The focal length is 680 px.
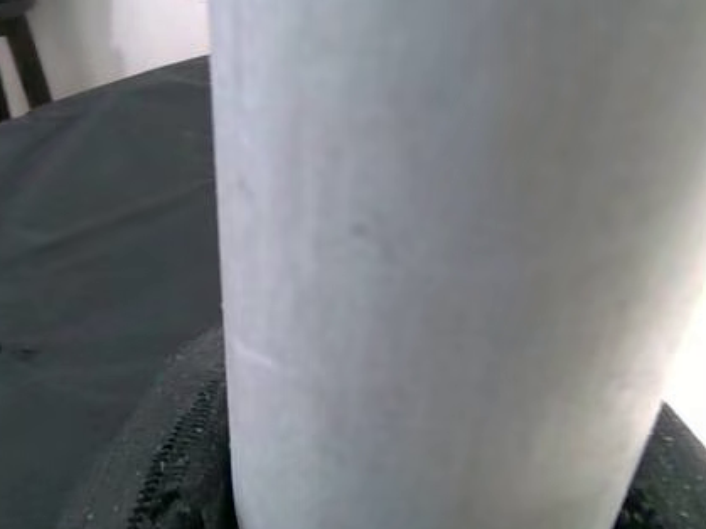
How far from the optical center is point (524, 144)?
0.147ft

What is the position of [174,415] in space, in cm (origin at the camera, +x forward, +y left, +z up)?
(6.7, 1.8, -1.5)

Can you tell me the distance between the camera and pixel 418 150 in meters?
0.05

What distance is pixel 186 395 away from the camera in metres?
0.07

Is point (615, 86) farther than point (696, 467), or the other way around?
point (696, 467)

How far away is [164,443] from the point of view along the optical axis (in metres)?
0.06

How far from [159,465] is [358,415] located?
23mm

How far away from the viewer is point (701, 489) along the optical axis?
62mm

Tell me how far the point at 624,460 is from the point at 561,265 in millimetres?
19

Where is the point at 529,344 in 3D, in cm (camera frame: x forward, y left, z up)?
(5.0, -1.3, -0.6)

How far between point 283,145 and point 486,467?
2.8 centimetres

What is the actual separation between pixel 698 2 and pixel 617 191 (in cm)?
1.2

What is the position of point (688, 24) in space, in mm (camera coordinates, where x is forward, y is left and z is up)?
(43, -21, 15)

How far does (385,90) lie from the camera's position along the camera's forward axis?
45mm

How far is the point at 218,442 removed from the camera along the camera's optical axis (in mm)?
65

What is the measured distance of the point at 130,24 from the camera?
0.91 metres

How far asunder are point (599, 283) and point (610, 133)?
1.1cm

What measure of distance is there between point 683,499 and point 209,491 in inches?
1.66

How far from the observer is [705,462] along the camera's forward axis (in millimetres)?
65
